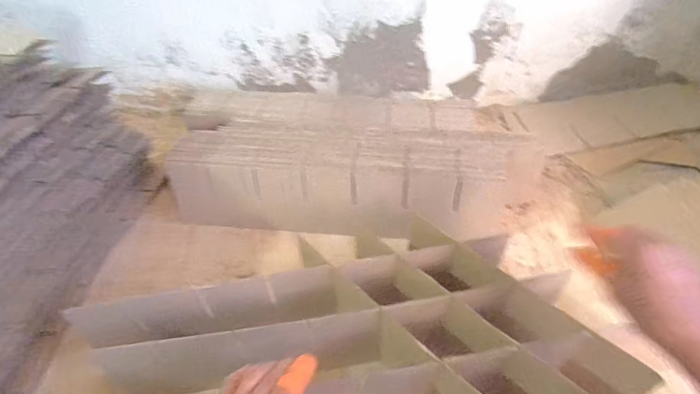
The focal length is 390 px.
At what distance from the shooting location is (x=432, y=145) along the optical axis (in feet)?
2.169

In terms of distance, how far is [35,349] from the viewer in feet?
1.698

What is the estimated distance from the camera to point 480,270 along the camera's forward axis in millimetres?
490

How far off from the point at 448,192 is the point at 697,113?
0.655 meters

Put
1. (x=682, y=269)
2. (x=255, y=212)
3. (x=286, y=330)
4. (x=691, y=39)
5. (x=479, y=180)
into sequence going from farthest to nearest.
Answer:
1. (x=691, y=39)
2. (x=255, y=212)
3. (x=479, y=180)
4. (x=286, y=330)
5. (x=682, y=269)

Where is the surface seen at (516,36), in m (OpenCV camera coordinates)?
(0.353, -0.341, 0.839)

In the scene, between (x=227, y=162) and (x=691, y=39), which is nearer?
(x=227, y=162)

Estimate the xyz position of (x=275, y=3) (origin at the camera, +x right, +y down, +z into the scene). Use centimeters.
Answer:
(-15.4, -40.1, 82.0)

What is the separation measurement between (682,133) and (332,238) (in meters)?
0.747

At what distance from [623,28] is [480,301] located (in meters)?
0.752

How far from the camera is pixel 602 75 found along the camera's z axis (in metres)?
0.914

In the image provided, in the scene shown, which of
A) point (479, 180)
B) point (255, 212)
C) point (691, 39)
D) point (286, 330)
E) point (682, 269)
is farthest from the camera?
point (691, 39)

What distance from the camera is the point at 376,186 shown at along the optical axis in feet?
2.071

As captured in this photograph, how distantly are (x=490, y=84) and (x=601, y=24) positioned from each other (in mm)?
251

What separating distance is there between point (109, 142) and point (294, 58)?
0.428m

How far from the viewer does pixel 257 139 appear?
706mm

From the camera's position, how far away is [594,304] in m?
0.392

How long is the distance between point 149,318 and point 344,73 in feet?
2.134

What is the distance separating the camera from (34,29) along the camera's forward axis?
0.856 meters

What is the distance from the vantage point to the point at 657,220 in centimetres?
64.0

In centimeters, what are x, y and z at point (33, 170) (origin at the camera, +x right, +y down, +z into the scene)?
(-41.3, -3.5, 51.6)

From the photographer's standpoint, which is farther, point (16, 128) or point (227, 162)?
point (227, 162)

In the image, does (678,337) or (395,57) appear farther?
(395,57)
